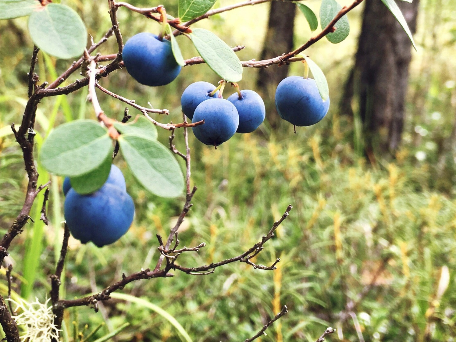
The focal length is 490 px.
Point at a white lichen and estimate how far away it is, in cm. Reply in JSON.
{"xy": [37, 326], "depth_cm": 12.0}
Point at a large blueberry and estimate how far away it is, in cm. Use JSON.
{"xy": [99, 214], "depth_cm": 8.3}
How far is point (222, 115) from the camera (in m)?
0.10
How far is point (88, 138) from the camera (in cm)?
7.7
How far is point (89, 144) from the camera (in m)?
0.08
